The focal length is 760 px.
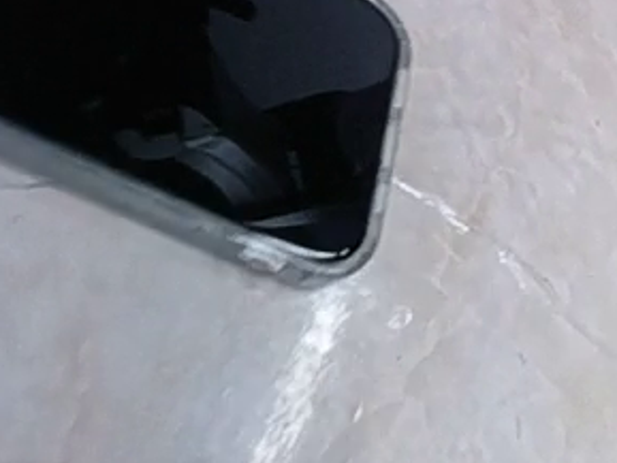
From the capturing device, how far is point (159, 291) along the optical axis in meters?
0.138

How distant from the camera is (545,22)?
0.745 feet

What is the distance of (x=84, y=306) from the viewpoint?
0.426ft

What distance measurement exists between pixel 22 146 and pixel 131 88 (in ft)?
0.084

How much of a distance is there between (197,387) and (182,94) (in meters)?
0.059

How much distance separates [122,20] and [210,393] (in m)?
0.078

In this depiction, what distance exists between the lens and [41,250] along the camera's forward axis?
5.07 inches

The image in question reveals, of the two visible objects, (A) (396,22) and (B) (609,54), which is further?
(B) (609,54)

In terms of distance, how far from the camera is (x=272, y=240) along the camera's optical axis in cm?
15.2

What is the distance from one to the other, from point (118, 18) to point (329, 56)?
51 mm

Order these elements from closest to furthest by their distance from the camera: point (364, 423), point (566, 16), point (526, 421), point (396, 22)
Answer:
1. point (364, 423)
2. point (526, 421)
3. point (396, 22)
4. point (566, 16)

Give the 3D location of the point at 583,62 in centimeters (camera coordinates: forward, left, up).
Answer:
(23.1, -9.0, 5.4)

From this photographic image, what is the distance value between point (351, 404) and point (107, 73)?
0.270 ft

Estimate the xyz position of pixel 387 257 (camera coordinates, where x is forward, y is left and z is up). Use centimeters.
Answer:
(16.5, -1.7, -0.6)

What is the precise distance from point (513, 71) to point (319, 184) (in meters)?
0.083

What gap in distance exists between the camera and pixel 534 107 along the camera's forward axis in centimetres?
20.9

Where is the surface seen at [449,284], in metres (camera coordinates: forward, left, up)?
(0.172, -0.032, -0.012)

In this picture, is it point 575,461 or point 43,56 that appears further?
point 575,461

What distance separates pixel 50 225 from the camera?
13.1 cm

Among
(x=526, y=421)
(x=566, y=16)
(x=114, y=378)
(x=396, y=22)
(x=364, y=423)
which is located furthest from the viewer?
(x=566, y=16)

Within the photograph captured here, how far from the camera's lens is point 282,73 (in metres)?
0.165

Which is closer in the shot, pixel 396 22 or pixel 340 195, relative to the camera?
pixel 340 195

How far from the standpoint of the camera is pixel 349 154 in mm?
168
